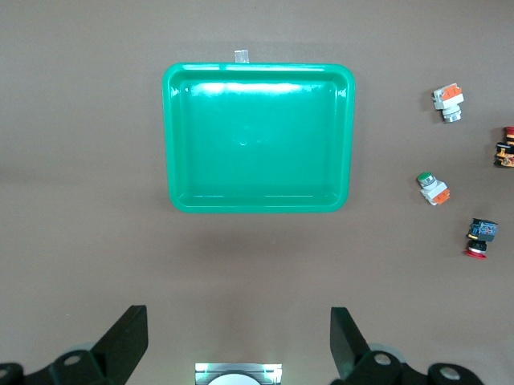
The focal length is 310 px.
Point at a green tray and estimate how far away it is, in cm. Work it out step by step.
Position in the image: (258, 134)
Edges: (165, 138), (351, 138)
Span in the image = 351 - 165 = 186 px
True span ≈ 33.1 cm
Depth = focal length × true span / span in the image = 310 × 33.1 / 186 = 55.2 cm
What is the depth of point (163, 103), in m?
0.53
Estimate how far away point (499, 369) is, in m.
0.73
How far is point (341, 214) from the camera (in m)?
0.62
